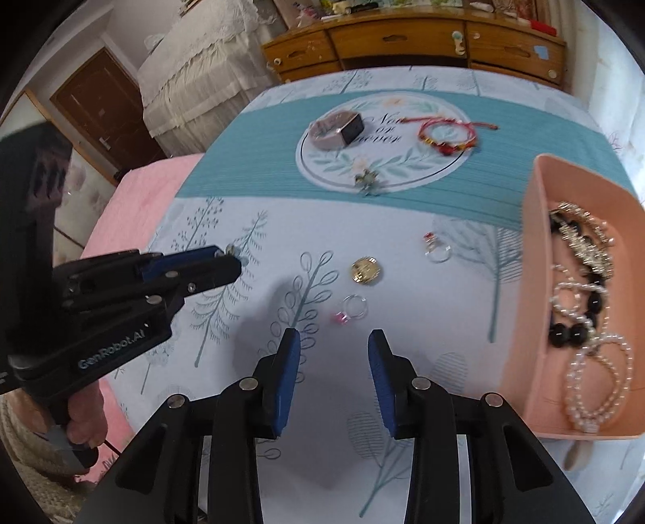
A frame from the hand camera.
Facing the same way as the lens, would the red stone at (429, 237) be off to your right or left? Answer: right
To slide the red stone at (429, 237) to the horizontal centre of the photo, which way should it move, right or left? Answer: left
